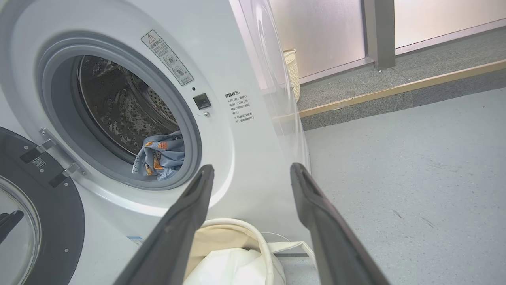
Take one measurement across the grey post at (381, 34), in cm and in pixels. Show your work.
True size: about 12.1 cm
Endpoints: (367, 35), (394, 34)
Apparent size = sqrt((394 - 367)^2 + (35 - 34)^2) = 27 px
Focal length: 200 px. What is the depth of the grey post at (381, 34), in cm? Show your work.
Depth = focal length * true size / apparent size = 200 * 12.1 / 27 = 89.6 cm
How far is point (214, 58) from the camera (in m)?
0.25
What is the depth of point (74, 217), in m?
0.45
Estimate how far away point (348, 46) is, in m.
1.05
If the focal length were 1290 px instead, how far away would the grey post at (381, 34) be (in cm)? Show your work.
Depth = focal length * true size / apparent size = 1290 * 12.1 / 27 = 578.1 cm
